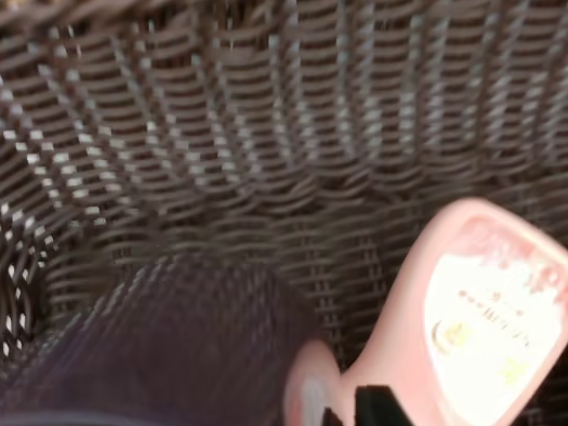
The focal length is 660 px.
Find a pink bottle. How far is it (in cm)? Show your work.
Position in the image: (477, 321)
Edge pixels: (390, 293), (528, 399)
Span in the image = √((528 - 390)² + (399 - 293)²) = 174 px
True span ≈ 4.8 cm
Distance from the camera = focal length × true span / span in the image = 660 × 4.8 / 174 = 18.2 cm
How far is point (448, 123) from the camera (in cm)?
24.8
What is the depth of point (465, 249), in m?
0.197
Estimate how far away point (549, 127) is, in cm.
25.3
